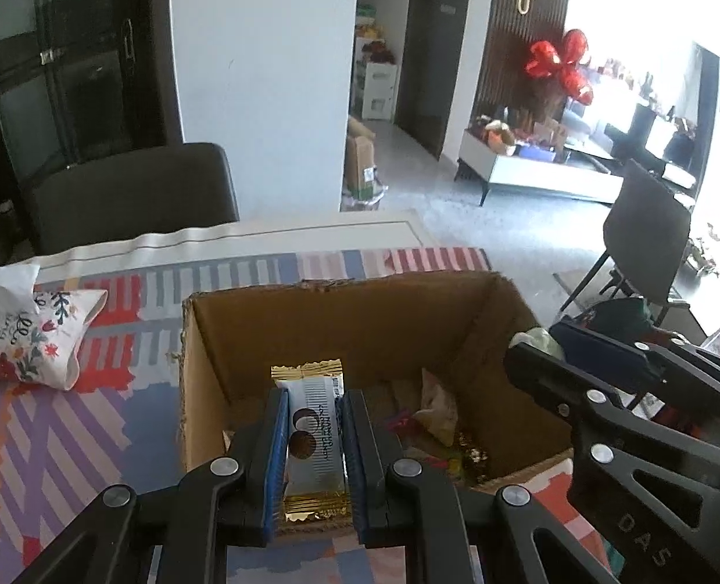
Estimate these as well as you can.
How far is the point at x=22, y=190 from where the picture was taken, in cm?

96.3cm

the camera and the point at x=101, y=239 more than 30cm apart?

yes

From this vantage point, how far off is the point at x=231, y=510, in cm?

6.2cm

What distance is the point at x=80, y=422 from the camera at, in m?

0.263m

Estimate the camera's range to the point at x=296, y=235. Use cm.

51.9cm

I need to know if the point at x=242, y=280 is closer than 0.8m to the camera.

yes

